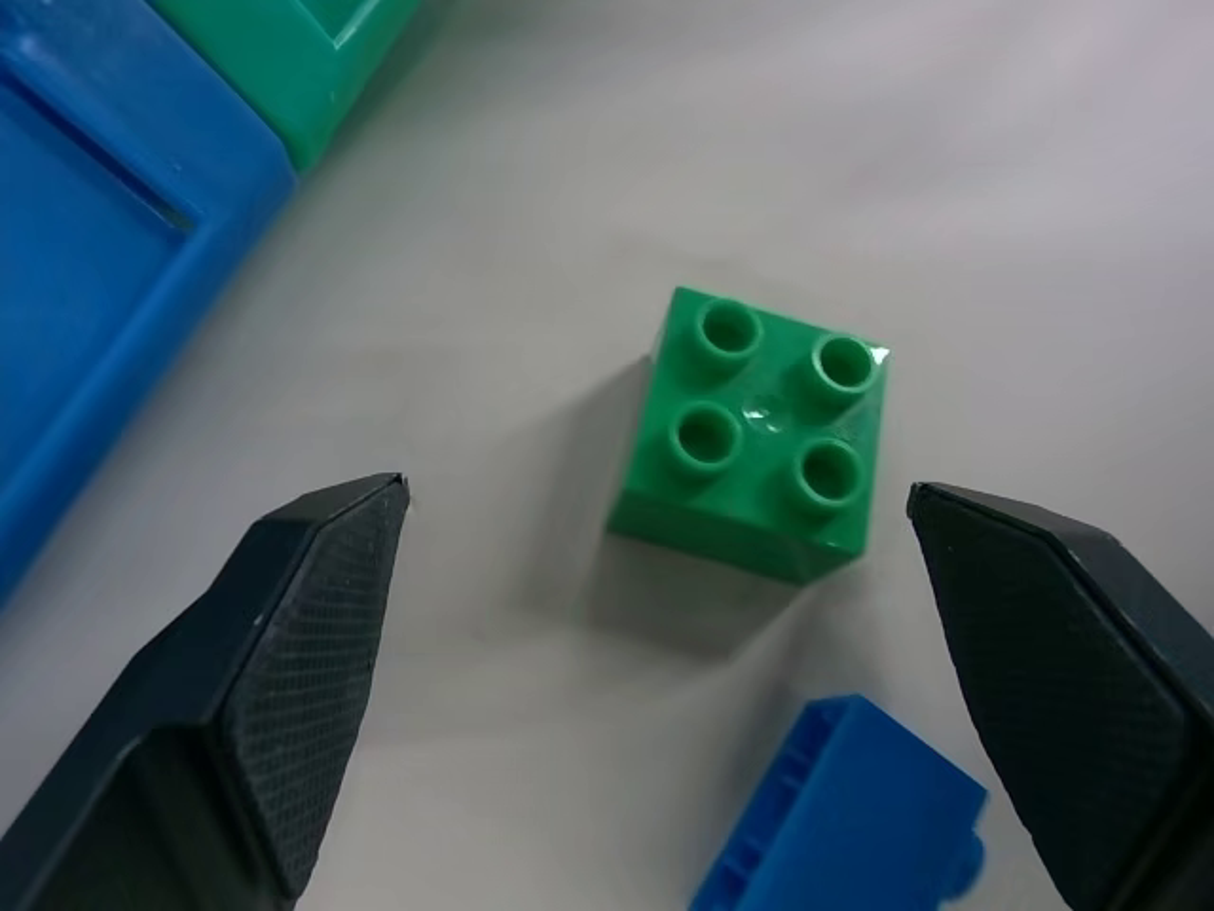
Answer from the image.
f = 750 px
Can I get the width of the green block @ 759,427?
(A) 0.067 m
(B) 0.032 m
B
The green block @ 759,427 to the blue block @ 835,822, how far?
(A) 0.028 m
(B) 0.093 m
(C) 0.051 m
C
